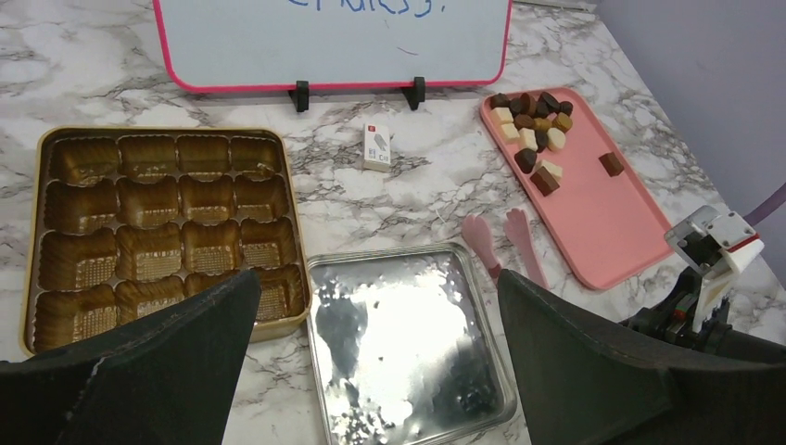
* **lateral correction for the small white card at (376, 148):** left
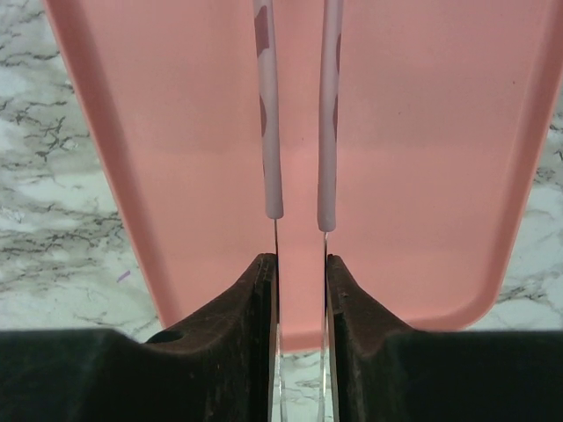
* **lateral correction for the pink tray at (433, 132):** right
